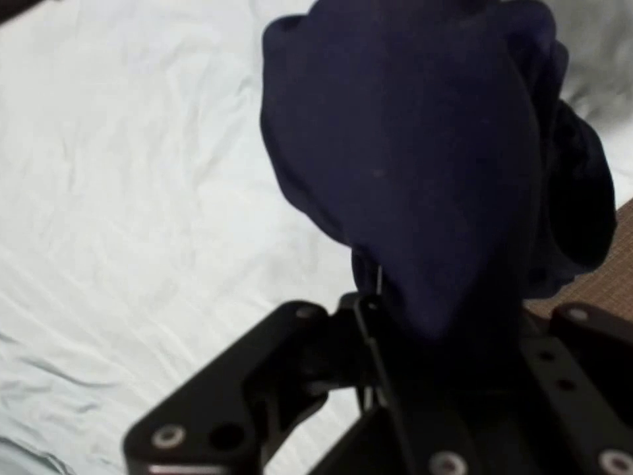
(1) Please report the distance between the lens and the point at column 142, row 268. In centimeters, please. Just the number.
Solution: 72.7
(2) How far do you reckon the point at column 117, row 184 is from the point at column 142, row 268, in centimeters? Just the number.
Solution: 13.3
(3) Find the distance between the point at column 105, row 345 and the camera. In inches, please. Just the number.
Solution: 33.0
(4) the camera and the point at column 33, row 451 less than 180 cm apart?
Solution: Yes
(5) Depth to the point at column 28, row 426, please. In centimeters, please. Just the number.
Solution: 103.9
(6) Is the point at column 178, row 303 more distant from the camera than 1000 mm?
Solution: No
